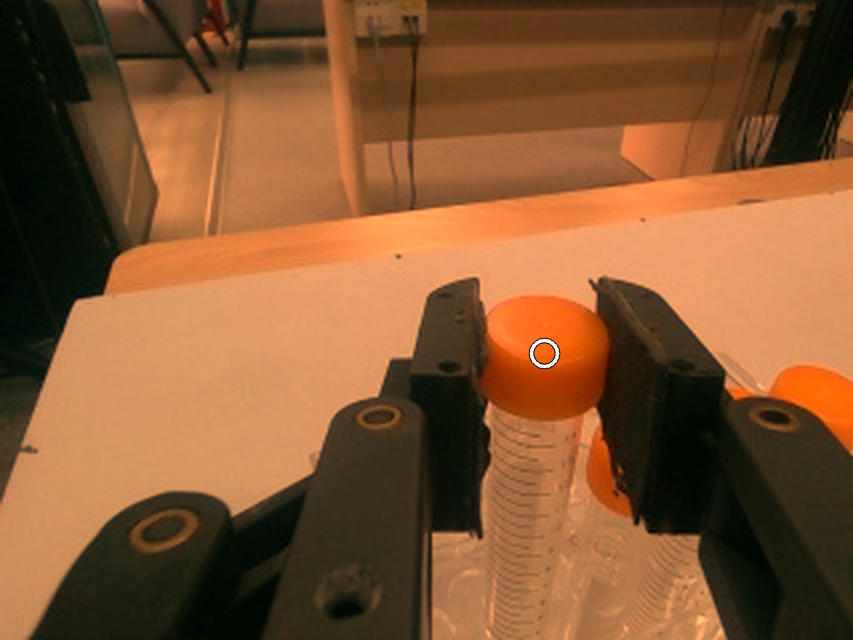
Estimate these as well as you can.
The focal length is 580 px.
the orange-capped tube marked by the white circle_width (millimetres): 20
